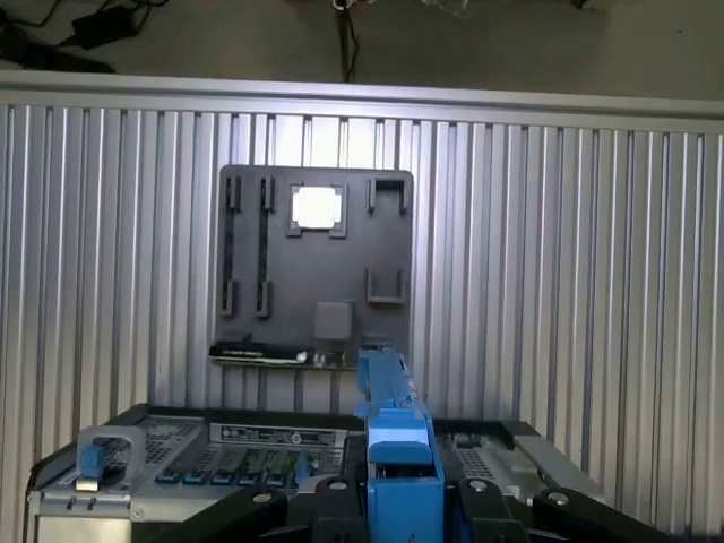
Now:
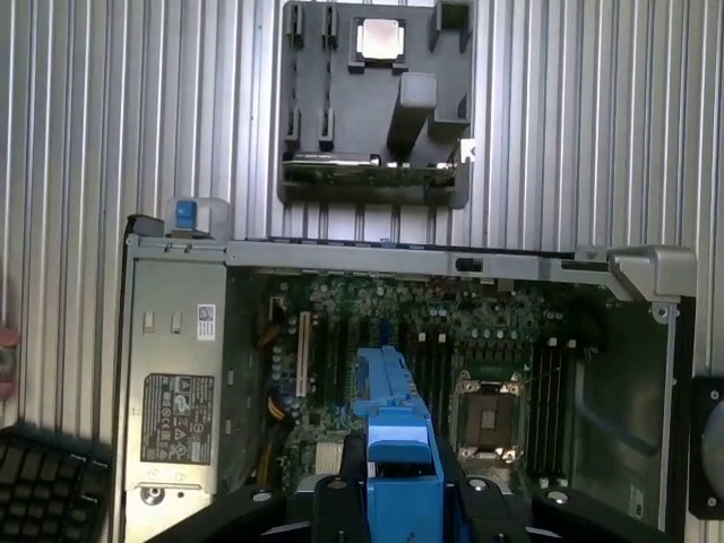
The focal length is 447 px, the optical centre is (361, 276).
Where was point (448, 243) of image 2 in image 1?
hidden
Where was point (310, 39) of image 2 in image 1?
[247, 204]
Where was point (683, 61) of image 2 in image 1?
[628, 218]
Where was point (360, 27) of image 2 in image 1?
[295, 196]
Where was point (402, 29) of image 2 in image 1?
[338, 197]
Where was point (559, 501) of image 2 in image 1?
on the gripper
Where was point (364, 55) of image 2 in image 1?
[300, 225]
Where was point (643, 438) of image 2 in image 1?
out of view
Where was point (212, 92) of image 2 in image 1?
[148, 256]
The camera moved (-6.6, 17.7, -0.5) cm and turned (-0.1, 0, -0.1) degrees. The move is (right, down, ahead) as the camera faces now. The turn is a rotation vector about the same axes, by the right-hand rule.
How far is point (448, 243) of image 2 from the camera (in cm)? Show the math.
In image 1: hidden, so can't triangulate
Depth: about 48.3 cm
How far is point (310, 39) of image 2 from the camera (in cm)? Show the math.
In image 1: (247, 204)
Lens distortion: small
With the camera's turn undone = (247, 204) rotated by (0.1, 0, 0.1) degrees = (247, 203)
Disparity in y = 203 - 39 = 164 px
Pixels from centre = 203 - 276 = -73 px
Depth = (focal length * move down - pixels from centre * move ahead) / disparity = (447 * 17.7 - (-73) * (-0.5)) / 164 = (7911.9 - 36.5) / 164 = 7875.4 / 164 = 48.0 cm
